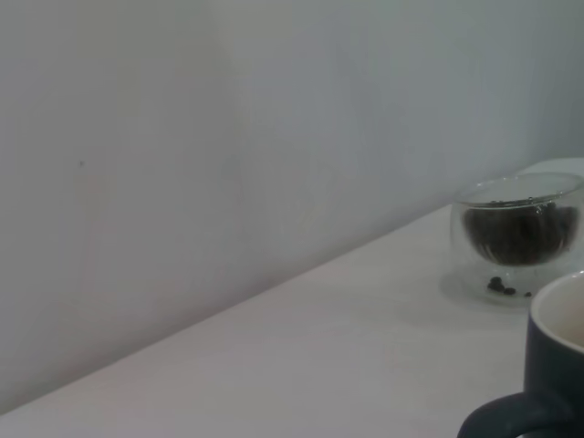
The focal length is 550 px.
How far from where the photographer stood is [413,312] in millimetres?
409

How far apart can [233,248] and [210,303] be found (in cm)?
5.4

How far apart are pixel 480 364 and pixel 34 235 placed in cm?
31.1

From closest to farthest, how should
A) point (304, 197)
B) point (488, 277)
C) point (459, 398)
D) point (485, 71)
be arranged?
point (459, 398)
point (488, 277)
point (304, 197)
point (485, 71)

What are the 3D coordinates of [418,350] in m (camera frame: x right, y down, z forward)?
(0.084, 0.082, 0.354)

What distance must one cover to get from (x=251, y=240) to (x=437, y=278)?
0.564 feet

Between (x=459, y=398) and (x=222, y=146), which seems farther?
(x=222, y=146)

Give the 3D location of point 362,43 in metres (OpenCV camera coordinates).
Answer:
(0.080, -0.187, 0.585)

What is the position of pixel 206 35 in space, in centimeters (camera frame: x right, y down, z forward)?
(-6.7, -15.8, 47.3)

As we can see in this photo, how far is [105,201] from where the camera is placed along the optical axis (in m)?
0.43

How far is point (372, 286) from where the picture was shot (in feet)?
1.56

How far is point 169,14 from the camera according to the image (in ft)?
1.48

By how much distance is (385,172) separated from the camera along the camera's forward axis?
2.053ft

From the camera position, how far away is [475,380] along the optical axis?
12.20 inches

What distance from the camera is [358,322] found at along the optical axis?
1.350ft

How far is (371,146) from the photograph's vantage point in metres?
0.61

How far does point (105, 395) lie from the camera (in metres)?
0.39

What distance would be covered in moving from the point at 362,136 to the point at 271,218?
0.15 meters

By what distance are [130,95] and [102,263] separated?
133 mm

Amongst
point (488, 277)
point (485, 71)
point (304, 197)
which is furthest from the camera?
point (485, 71)

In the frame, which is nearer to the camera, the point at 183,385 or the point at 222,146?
the point at 183,385

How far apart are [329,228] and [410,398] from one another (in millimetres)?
291

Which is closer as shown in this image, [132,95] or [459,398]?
[459,398]
